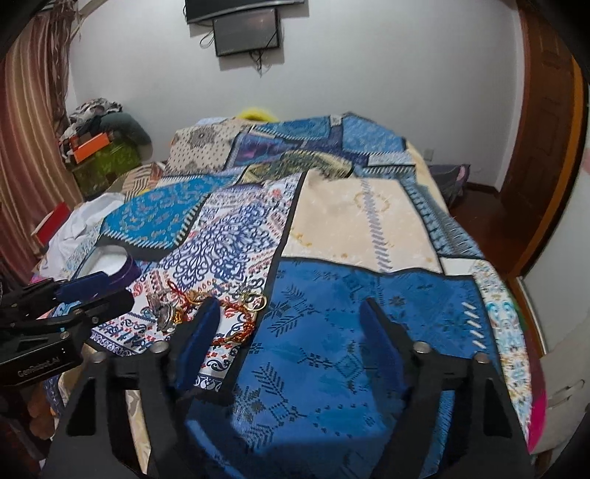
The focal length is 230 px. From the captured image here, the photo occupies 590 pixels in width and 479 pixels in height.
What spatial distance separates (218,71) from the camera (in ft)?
3.67

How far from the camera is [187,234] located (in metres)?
0.31

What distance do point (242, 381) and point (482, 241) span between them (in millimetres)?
1607

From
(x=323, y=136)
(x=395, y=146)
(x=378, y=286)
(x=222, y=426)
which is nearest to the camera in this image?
(x=222, y=426)

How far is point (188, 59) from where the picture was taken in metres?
1.04

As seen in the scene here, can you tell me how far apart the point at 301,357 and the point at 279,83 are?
4.945ft

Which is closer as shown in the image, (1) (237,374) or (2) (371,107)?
(1) (237,374)

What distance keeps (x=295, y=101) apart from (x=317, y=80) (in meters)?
0.20

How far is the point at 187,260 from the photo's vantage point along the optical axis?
21.2 centimetres

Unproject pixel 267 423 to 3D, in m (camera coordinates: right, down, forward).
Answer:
(-0.010, 0.090, 0.087)

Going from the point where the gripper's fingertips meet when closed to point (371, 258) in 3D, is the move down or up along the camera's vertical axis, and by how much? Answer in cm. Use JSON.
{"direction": "up", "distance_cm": 2.2}

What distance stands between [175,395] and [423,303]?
185 mm

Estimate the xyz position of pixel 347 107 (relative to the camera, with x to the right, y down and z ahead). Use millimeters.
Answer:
(389, -878, 1246)

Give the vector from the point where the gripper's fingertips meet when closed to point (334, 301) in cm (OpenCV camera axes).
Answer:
(3.4, 0.7, 3.6)

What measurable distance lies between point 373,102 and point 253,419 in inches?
62.86

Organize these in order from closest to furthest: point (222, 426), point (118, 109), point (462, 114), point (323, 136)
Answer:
point (222, 426)
point (323, 136)
point (462, 114)
point (118, 109)

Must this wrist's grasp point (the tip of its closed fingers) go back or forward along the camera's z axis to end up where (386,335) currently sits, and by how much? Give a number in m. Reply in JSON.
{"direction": "back", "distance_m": 0.048}

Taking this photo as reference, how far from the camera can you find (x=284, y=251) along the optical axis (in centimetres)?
21.6

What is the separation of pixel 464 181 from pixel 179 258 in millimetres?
1642

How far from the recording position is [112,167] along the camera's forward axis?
1214mm

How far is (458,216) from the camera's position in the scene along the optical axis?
1235 millimetres

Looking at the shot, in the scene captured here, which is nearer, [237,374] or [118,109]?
[237,374]

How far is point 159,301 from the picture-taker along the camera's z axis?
17.7cm

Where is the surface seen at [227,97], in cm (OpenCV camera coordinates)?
(-39.9, -97.4, 124.9)

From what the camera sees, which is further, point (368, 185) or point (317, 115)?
point (317, 115)

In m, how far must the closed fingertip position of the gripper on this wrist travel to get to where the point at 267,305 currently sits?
0.04

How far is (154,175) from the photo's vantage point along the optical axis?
0.95m
